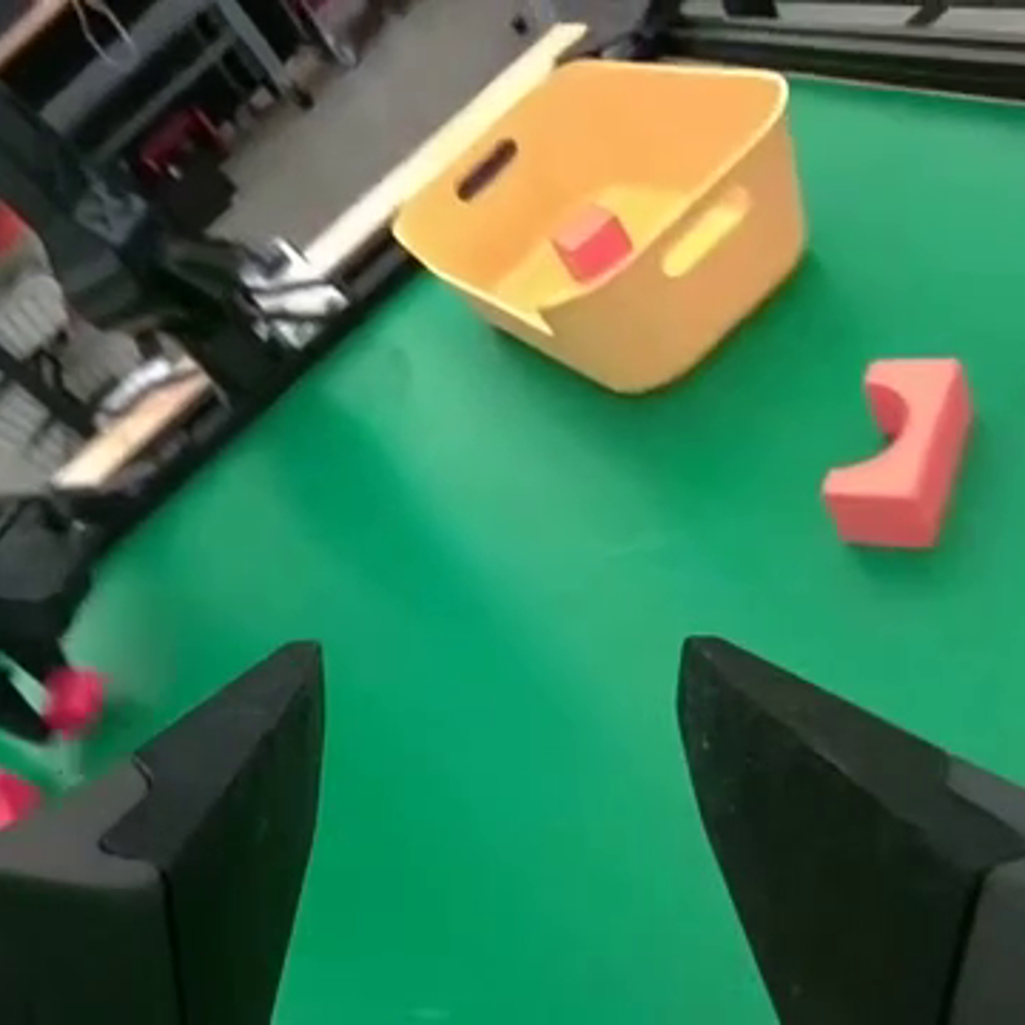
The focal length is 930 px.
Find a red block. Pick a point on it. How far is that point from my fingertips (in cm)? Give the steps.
Where the fingertips would meet: at (500, 675), depth ≈ 10.9 cm
Red block: at (889, 493), depth ≈ 29.9 cm
Forward = object depth − fingertip depth = 29.9 − 10.9 = 19.0 cm
Right of the fingertips ≈ 14.5 cm
Down from the fingertips ≈ -2.6 cm
Straight-line distance = √(forward² + right² + down²) = √(19.0² + 14.5² + (-2.6)²) = 24.0 cm
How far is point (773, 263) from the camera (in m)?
0.41
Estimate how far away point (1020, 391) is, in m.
0.33
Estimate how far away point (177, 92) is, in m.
3.69
